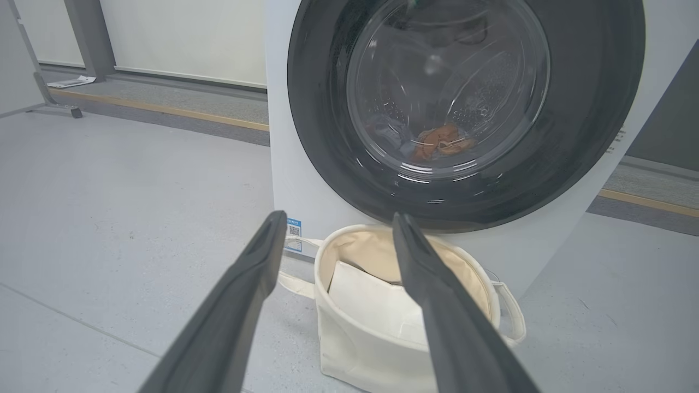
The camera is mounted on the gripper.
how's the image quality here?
it's evenly lit but a bit hazy and soft, with washed-out colours.
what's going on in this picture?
a gripper's two dark fingers point toward a cream fabric basket on the floor in front of a white front-loading washing machine with an orange cloth inside.
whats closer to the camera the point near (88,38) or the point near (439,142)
the point near (439,142)
